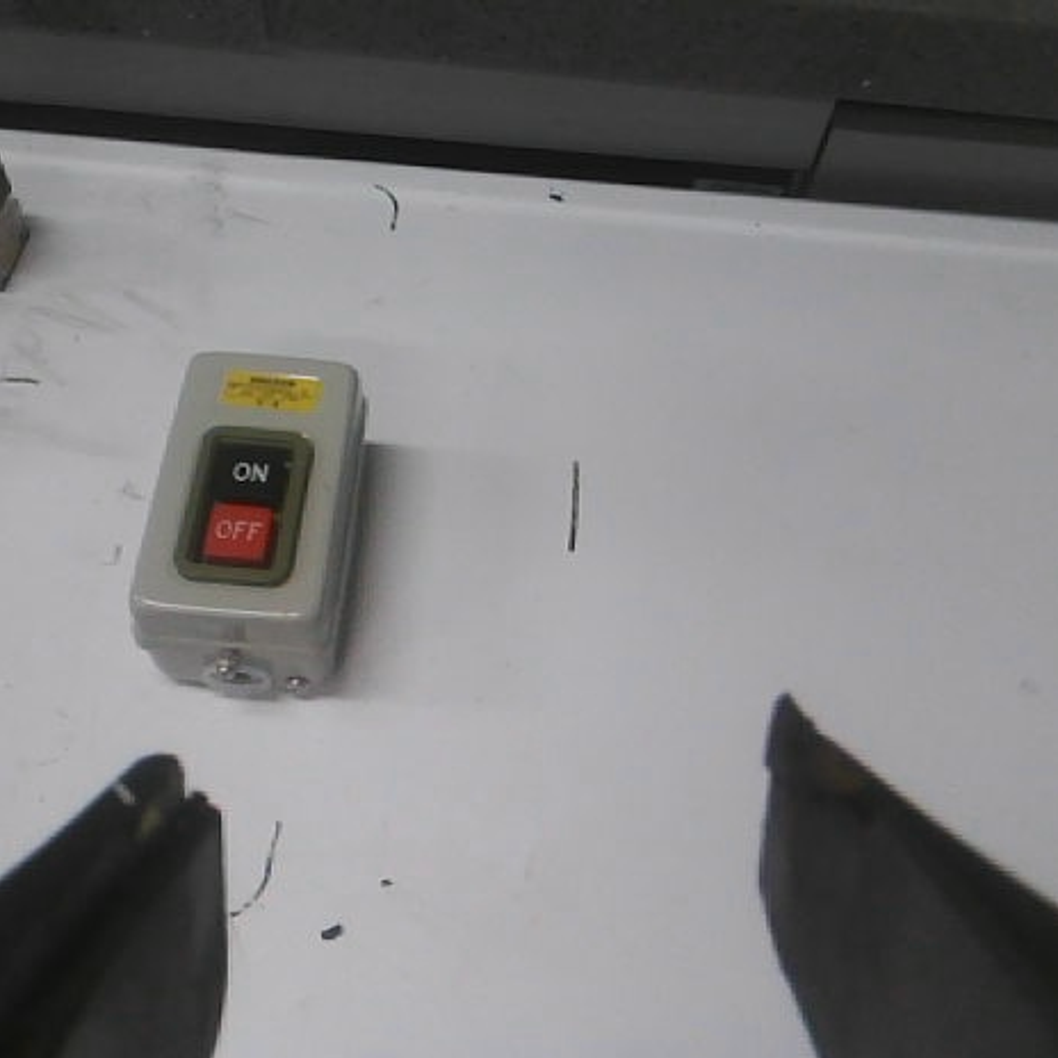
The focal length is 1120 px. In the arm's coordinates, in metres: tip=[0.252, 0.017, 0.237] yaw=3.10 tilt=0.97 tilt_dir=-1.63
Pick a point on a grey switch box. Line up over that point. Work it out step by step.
Grey switch box: pixel (254, 514)
Where the gripper would land: below the picture
Error right in the picture ≈ -0.063 m
Error up in the picture ≈ 0.147 m
Picture right, in the arm's axes = (cos(yaw), sin(yaw)) = (cos(3.10), sin(3.10)) = (-0.999, 0.042)
Picture up, in the arm's axes = (-sin(yaw), cos(yaw)) = (-0.042, -0.999)
Move = error right × picture right + error up × picture up = -0.063 × (-0.999, 0.042) + 0.147 × (-0.042, -0.999) = (0.057, -0.149) m
Goal = tip + move = (0.252, 0.017) + (0.057, -0.149) = (0.309, -0.132) m
Distance to move = √(0.057² + (-0.149)²) = 0.160 m
Lined up already (within 0.02 m)? 0.160 ≥ 0.02, so no
